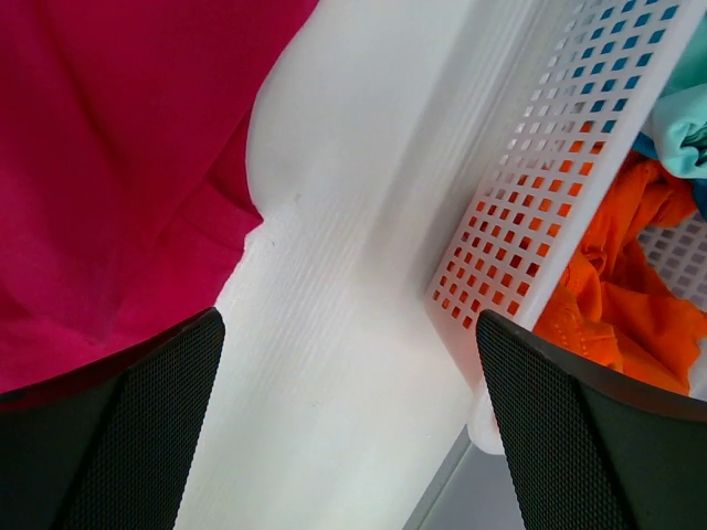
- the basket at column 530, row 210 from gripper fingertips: 127 mm
